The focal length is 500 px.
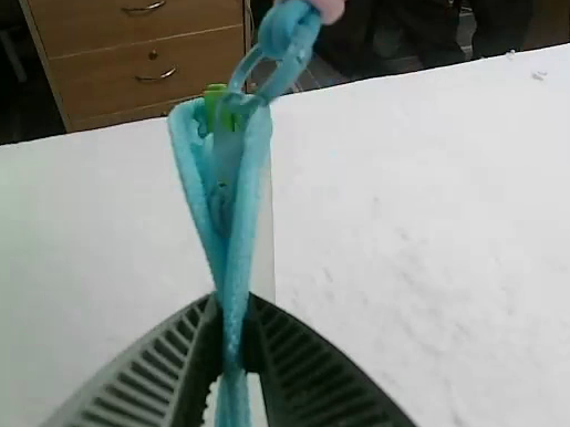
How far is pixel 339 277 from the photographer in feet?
1.267

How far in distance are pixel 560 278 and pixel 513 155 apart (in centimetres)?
14.6

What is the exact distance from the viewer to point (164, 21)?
1.192m

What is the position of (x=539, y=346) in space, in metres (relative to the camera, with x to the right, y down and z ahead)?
(0.171, 0.090, 0.350)

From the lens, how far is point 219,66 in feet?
4.397

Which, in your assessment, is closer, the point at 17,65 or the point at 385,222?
the point at 385,222

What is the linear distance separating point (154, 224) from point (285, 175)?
12.9cm

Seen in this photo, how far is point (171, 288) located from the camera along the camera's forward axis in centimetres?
37.6

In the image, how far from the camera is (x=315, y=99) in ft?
1.831

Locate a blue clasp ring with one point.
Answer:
(280, 37)

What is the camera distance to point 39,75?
5.447ft

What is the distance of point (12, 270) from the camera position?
15.12 inches

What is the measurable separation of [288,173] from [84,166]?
0.196m

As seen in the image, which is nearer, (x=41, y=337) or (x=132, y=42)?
(x=41, y=337)

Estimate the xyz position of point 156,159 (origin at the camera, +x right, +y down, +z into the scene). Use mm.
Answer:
(-125, -52, 481)

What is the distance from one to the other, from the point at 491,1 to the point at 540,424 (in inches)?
61.48

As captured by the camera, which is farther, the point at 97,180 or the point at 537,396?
the point at 97,180

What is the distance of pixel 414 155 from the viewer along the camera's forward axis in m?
0.490
